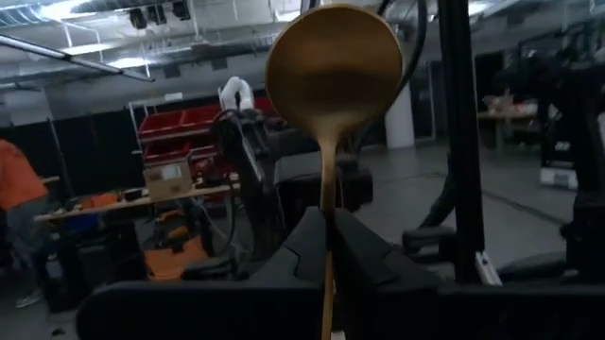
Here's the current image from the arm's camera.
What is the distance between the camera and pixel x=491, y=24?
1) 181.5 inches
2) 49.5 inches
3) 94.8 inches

1

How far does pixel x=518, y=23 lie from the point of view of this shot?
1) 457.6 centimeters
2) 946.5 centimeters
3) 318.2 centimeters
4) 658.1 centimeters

1

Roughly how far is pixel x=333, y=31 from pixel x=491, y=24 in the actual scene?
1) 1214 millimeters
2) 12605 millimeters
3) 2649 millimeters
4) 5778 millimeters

4

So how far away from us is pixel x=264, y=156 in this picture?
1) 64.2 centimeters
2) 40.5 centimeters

2

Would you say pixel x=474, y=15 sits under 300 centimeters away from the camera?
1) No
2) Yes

1

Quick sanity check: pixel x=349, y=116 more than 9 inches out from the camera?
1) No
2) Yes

1

